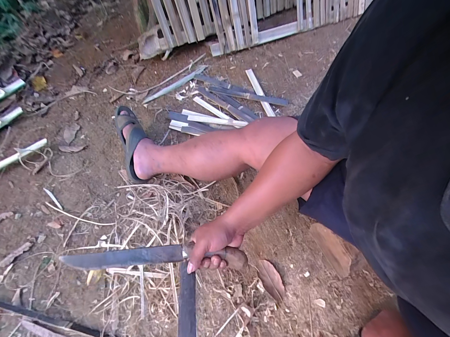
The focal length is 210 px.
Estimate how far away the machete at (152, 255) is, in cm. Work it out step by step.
Edges: (60, 257), (247, 257)
Physical size: about 36.3 cm
Apparent size = 247 - 60 = 187 px
Depth = focal length * physical size / apparent size = 210 * 36.3 / 187 = 40.8 cm
